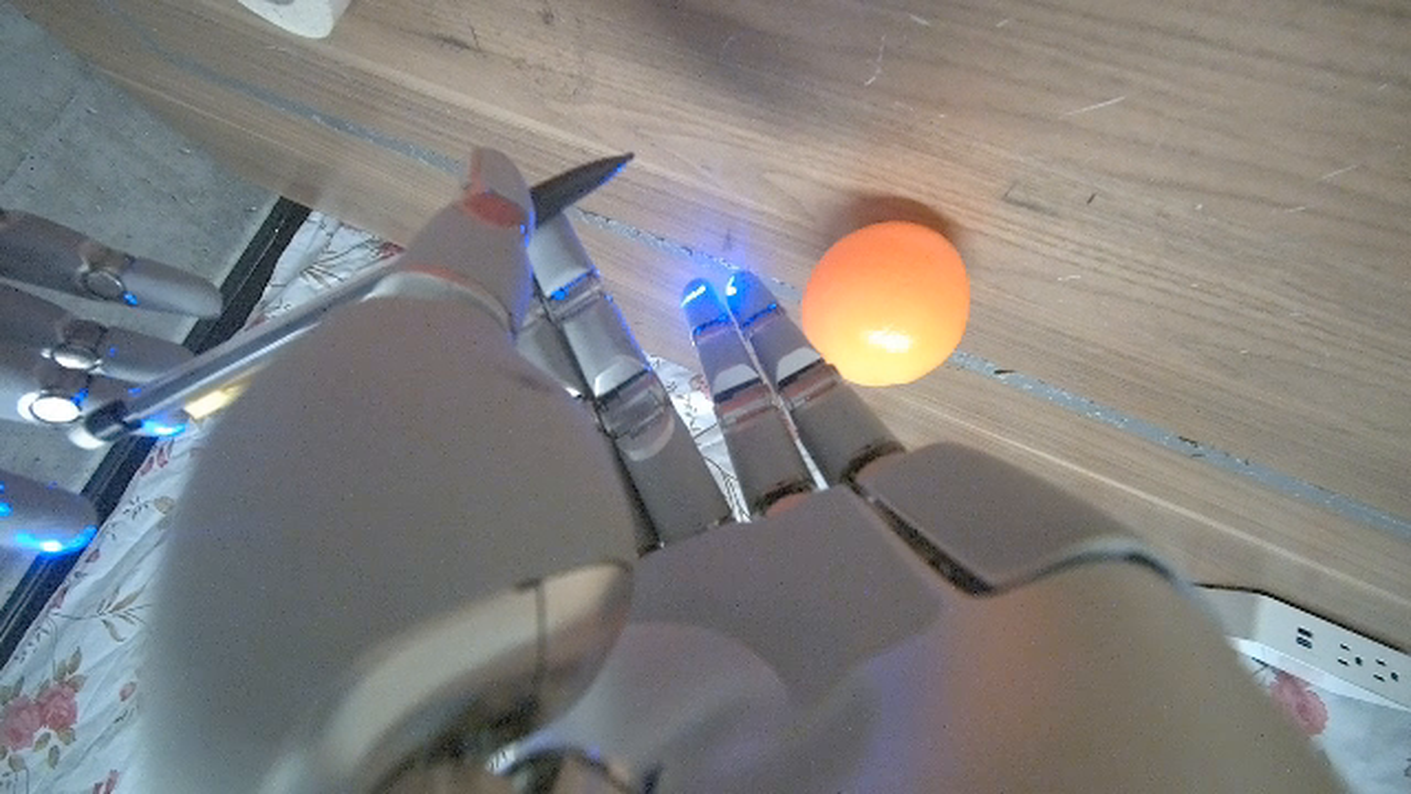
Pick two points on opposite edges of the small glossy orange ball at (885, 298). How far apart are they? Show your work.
Physical span ≈ 7.0 cm
Edge pixels: (834, 246), (946, 359)
Span in pixels = √((946 - 834)² + (359 - 246)²) = 159 px
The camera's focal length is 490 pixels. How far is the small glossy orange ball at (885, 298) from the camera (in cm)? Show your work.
Depth = focal length × physical span / span in pixels = 490 × 7.0 / 159 = 21.6 cm
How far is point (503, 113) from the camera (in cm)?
30.6
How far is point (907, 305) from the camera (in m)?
0.21
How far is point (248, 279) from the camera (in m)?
0.72
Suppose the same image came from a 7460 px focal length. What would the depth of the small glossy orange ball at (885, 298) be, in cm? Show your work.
Depth = focal length × physical span / span in pixels = 7460 × 7.0 / 159 = 328.4 cm
